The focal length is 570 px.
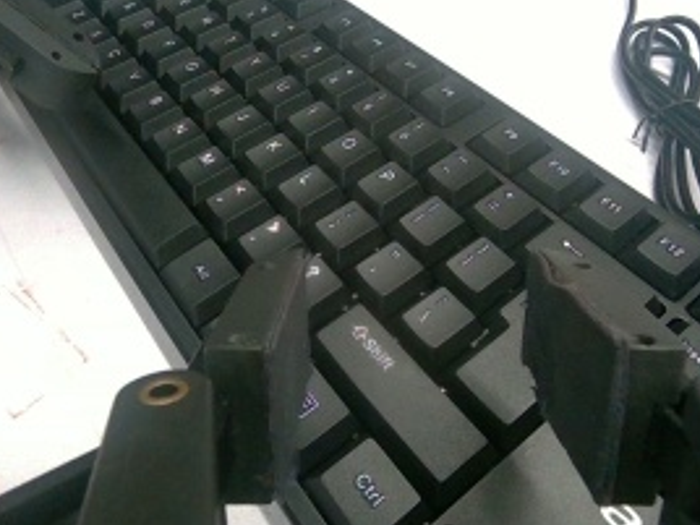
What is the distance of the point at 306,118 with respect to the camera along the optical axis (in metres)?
0.18

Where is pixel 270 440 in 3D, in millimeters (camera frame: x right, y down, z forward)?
(-10, 23, 74)

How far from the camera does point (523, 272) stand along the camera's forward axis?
14.6 cm

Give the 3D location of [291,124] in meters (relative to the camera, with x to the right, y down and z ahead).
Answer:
(-0.019, -0.044, 0.183)

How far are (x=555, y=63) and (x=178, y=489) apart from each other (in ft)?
0.75

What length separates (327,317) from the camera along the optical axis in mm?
143

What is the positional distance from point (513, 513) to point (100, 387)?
111 mm

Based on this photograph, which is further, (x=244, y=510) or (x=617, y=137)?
(x=617, y=137)

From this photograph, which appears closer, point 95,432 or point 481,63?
point 95,432

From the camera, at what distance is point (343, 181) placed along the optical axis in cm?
16.8

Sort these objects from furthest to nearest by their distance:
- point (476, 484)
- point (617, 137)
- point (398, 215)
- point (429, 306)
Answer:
point (617, 137) → point (398, 215) → point (429, 306) → point (476, 484)

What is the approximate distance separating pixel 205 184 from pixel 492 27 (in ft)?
0.51

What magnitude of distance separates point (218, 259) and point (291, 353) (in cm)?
7.7

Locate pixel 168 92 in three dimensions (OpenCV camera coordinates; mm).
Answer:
(-65, -61, 207)

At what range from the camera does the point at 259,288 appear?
87 millimetres

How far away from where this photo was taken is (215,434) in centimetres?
6.4

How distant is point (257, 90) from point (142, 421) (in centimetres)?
15.2

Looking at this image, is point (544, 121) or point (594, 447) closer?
point (594, 447)

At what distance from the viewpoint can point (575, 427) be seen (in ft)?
0.26

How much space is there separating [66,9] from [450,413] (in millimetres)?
231

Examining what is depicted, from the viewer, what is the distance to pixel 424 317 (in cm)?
13.8

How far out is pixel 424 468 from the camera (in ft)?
0.39

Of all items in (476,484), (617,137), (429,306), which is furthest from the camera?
(617,137)
